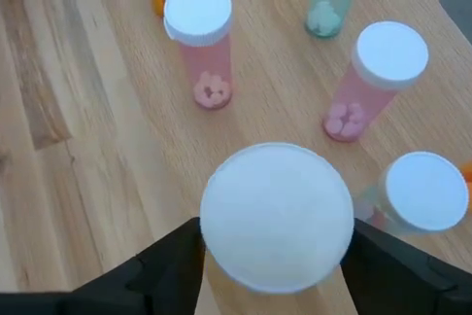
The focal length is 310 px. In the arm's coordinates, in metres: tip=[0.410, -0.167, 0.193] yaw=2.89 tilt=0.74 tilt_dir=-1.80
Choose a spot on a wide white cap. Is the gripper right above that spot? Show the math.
Wide white cap: pixel (277, 216)
Where the gripper would land: (273, 229)
Offset right in the picture ≈ 0.000 m
Offset up in the picture ≈ -0.002 m
Picture right, in the arm's axes = (cos(yaw), sin(yaw)) = (cos(2.89), sin(2.89)) = (-0.969, 0.249)
Picture up, in the arm's axes = (-sin(yaw), cos(yaw)) = (-0.249, -0.969)
Move = offset right * picture right + offset up * picture up = 0.000 * (-0.969, 0.249) + (-0.002) * (-0.249, -0.969) = (0.000, 0.002) m
Goal = tip + move = (0.410, -0.167) + (0.000, 0.002) = (0.410, -0.165) m
Distance to move = sqrt(0.000^2 + 0.002^2) = 0.002 m
Lined up (within 0.02 m)? 0.002 < 0.02, so yes
